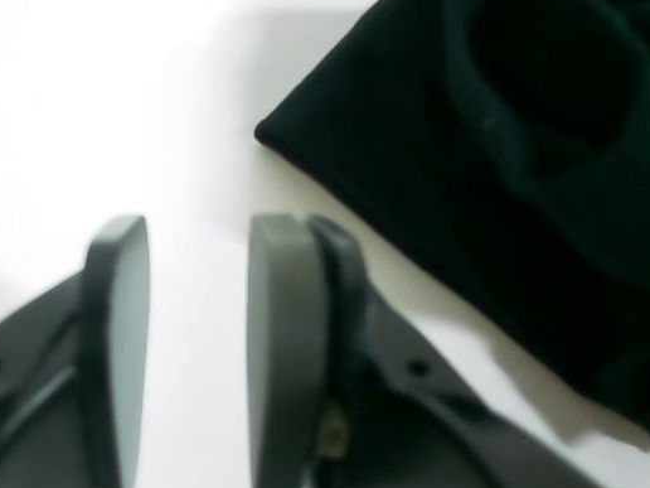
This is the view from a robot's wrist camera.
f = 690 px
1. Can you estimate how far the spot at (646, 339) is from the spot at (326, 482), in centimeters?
About 14.7 cm apart.
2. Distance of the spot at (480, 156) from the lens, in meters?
Close to 0.229 m.
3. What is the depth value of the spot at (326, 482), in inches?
Somewhere near 3.8 in.
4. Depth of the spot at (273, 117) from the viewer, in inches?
I'd say 8.8 in.
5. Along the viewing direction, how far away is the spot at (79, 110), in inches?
That's 8.6 in.
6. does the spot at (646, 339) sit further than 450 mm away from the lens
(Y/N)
N
